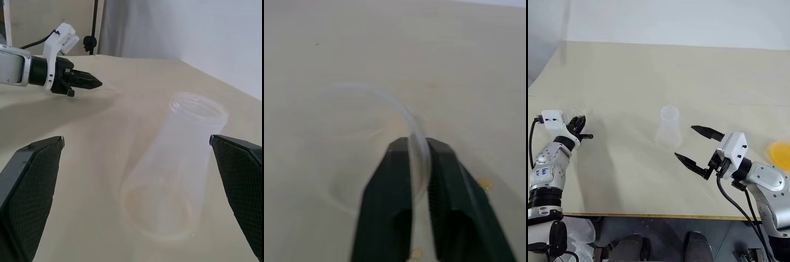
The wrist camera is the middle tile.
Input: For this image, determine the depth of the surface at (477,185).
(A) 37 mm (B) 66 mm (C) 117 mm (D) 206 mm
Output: B
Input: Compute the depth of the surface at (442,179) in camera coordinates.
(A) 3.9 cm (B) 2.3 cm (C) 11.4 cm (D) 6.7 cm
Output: D
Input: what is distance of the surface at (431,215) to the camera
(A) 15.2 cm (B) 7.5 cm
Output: B
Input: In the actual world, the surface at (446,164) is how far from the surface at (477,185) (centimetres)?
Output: 1.2 cm.
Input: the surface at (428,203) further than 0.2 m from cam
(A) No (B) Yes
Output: A
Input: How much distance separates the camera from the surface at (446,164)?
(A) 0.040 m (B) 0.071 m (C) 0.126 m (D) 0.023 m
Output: B
